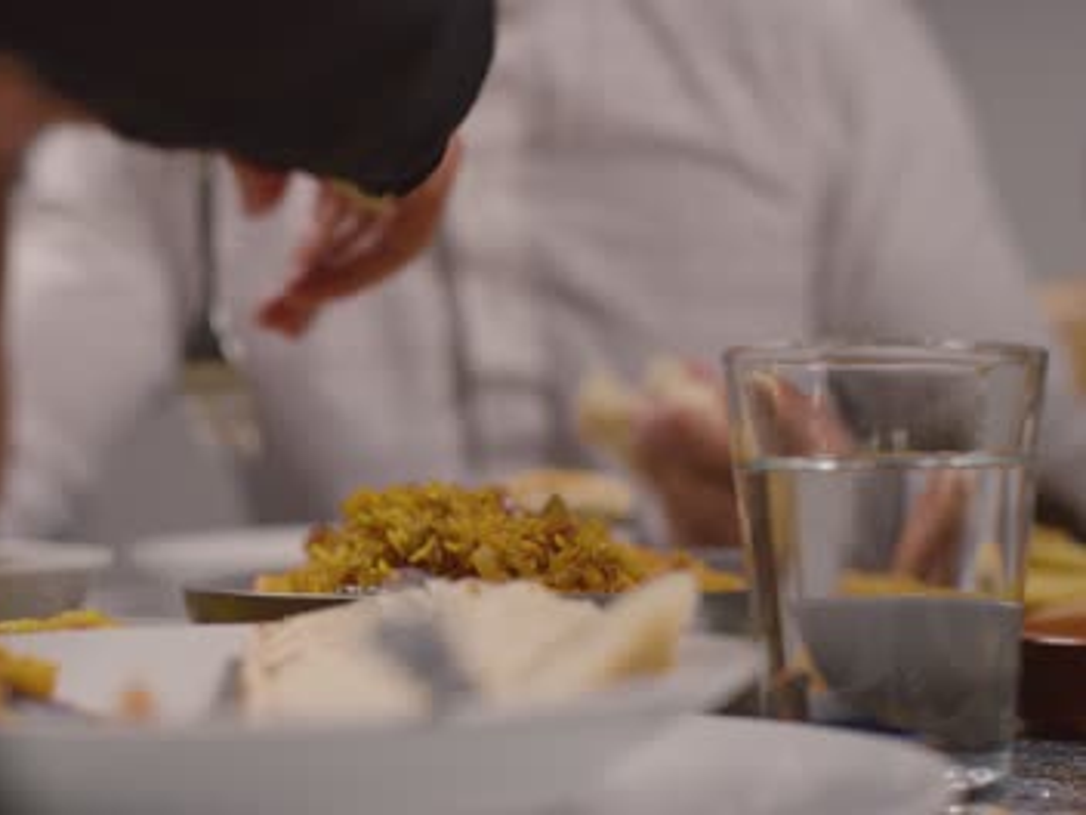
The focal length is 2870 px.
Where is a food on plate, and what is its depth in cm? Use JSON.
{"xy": [476, 544], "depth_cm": 95.8}
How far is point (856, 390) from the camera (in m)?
0.912
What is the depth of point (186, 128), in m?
0.822
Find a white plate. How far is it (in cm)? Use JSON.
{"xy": [20, 578], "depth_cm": 106.9}
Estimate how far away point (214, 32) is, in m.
0.792
